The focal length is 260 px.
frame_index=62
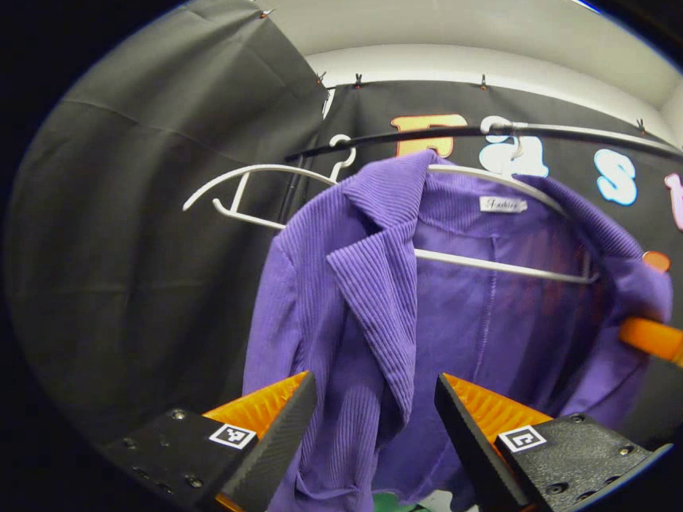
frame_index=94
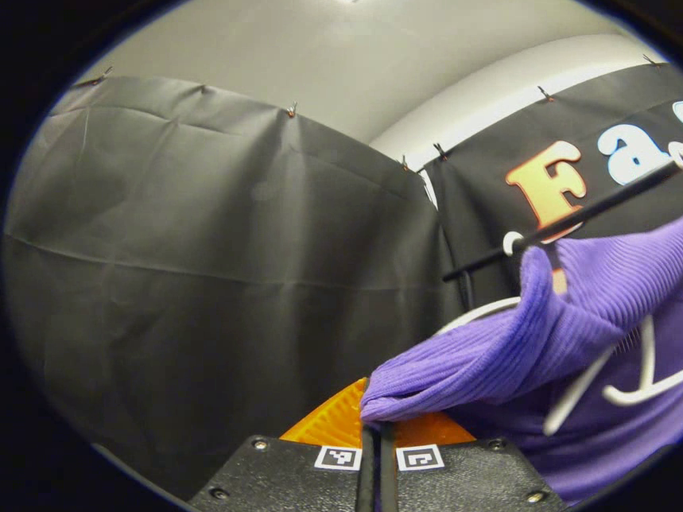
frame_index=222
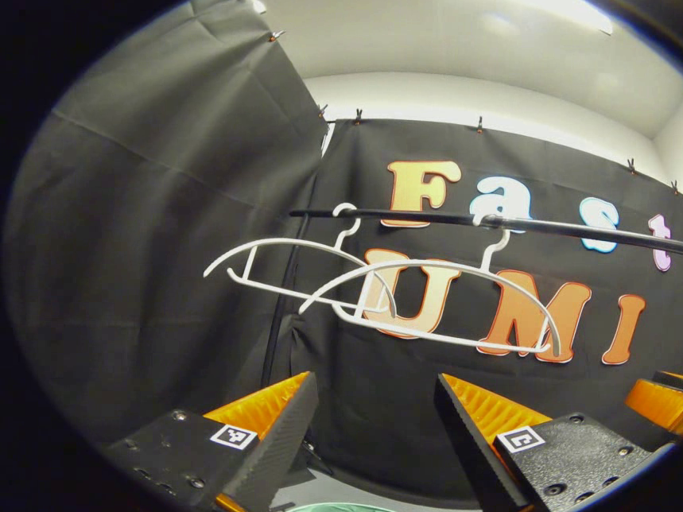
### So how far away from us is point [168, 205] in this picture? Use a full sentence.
Point [168, 205] is at a depth of 19.6 inches.

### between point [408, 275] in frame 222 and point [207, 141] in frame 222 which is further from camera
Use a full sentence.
Measured from the camera, the farther of point [408, 275] in frame 222 and point [207, 141] in frame 222 is point [408, 275] in frame 222.

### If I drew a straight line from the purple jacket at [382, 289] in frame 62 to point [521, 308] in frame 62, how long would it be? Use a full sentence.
The purple jacket at [382, 289] in frame 62 and point [521, 308] in frame 62 are 5.3 inches apart.

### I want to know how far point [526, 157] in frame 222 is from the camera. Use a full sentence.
Point [526, 157] in frame 222 sits 28.3 inches from the camera.

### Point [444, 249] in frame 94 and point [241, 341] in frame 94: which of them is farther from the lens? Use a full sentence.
Comparing how far point [444, 249] in frame 94 and point [241, 341] in frame 94 are from the camera, the farther is point [444, 249] in frame 94.

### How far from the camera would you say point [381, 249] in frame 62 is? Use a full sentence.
The camera's distance to point [381, 249] in frame 62 comes out to 7.1 inches.

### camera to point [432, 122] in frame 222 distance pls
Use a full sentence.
The estimated depth of point [432, 122] in frame 222 from the camera is 33.3 inches.

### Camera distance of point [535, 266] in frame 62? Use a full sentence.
The estimated depth of point [535, 266] in frame 62 from the camera is 7.1 inches.

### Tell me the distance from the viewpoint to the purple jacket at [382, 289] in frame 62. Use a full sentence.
Seen from the camera, the purple jacket at [382, 289] in frame 62 lies at a depth of 6.8 inches.

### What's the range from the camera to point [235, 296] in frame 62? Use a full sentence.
Point [235, 296] in frame 62 lies at roughly 27.1 inches from the camera.

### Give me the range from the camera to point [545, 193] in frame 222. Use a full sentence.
The z-distance from the camera to point [545, 193] in frame 222 is 26.9 inches.

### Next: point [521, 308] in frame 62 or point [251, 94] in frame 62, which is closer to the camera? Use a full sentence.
Comparing how far point [521, 308] in frame 62 and point [251, 94] in frame 62 are from the camera, the nearer is point [521, 308] in frame 62.

